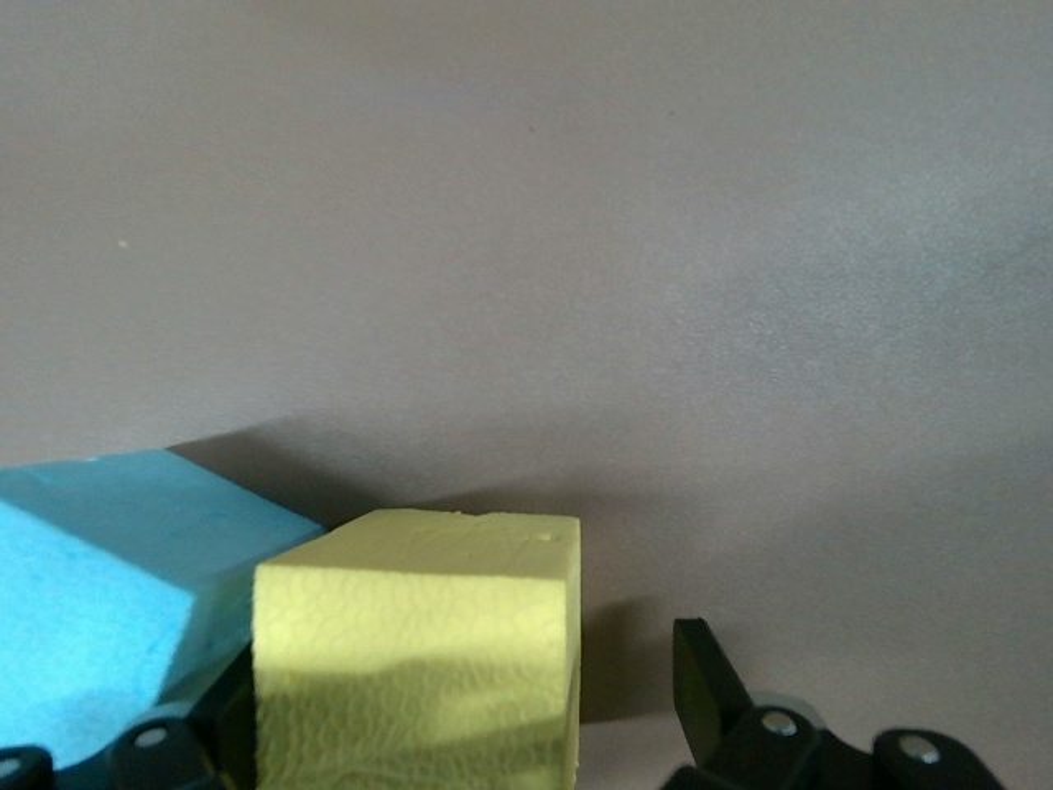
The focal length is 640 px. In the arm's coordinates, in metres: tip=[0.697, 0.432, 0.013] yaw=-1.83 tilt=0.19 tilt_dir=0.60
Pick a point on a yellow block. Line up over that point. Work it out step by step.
Yellow block: at (418, 632)
Going straight down, the gripper lands at: (488, 629)
Offset right in the image ≈ -0.003 m
Offset up in the image ≈ 0.016 m
Image right, in the arm's axes = (cos(yaw), sin(yaw)) = (cos(-1.83), sin(-1.83)) = (-0.256, -0.967)
Image up, in the arm's axes = (-sin(yaw), cos(yaw)) = (0.967, -0.256)
Move = offset right × image right + offset up × image up = -0.003 × (-0.256, -0.967) + 0.016 × (0.967, -0.256) = (0.016, -0.001) m
Target = tip + move = (0.697, 0.432) + (0.016, -0.001) = (0.713, 0.431) m
Length of the move = √(0.016² + (-0.001)²) = 0.016 m
Already lined up (within 0.02 m)? 0.016 < 0.02, so yes
